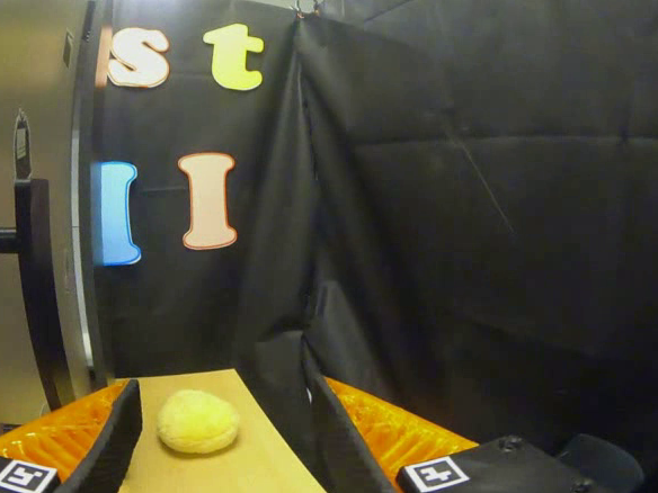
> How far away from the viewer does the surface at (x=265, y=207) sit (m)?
Around 1.002 m
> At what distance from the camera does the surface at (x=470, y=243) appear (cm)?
Around 64.3 cm
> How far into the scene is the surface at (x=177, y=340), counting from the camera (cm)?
Around 90.2 cm
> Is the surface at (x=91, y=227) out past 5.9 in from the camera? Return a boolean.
True
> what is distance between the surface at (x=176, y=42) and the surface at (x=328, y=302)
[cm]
Around 95.7 cm
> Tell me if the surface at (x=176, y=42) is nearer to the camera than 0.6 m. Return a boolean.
False
